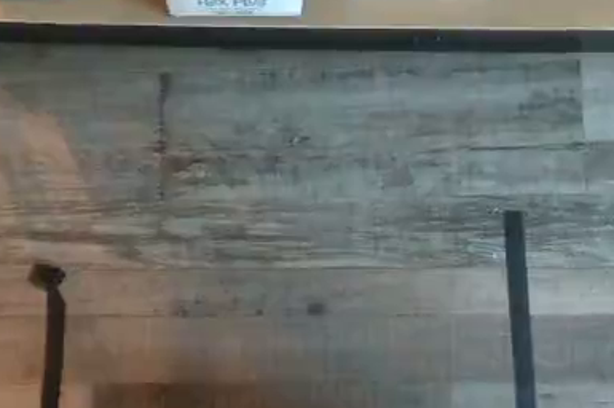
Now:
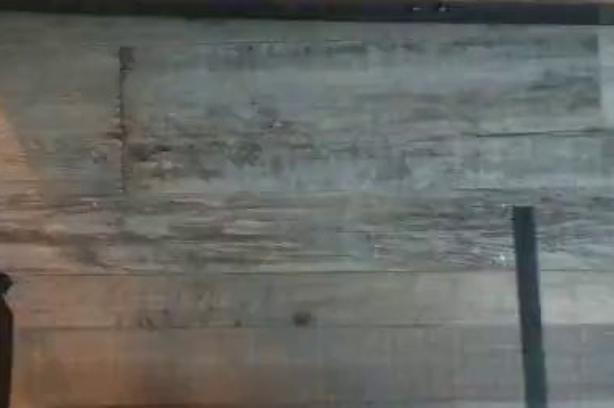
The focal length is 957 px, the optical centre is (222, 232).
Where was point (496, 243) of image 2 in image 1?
[489, 242]
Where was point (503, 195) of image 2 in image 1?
[495, 200]
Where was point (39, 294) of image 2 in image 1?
[88, 285]
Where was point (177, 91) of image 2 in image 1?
[209, 111]
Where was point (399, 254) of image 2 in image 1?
[403, 252]
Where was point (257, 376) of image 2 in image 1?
[277, 359]
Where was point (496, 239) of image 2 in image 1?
[489, 239]
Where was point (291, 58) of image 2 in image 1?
[308, 82]
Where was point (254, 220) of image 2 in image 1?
[275, 222]
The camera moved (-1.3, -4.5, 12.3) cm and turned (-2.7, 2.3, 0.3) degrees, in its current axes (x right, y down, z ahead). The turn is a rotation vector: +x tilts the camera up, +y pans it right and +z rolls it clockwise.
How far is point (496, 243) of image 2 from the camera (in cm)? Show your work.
Same point in image 1: (489, 242)
Lens distortion: small
With the camera's turn undone = (489, 242) rotated by (2.7, -2.3, -0.3) degrees = (448, 196)
Shift in x = 448 - 496 = -48 px
Pixels from centre = 448 - 222 = 226 px
Depth = (focal length * move right - pixels from centre * move ahead) / shift = (957 * (-1.3) - 226 * 12.3) / (-48) = (-1244.1 - 2779.8) / (-48) = -4023.9 / (-48) = 83.8 cm
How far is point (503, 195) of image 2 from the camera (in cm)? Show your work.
Same point in image 1: (495, 200)
Lens distortion: small
With the camera's turn undone = (495, 200) rotated by (2.7, -2.3, -0.3) degrees = (454, 154)
Shift in x = 454 - 503 = -49 px
Pixels from centre = 454 - 222 = 232 px
Depth = (focal length * move right - pixels from centre * move ahead) / shift = (957 * (-1.3) - 232 * 12.3) / (-49) = (-1244.1 - 2853.6) / (-49) = -4097.7 / (-49) = 83.6 cm
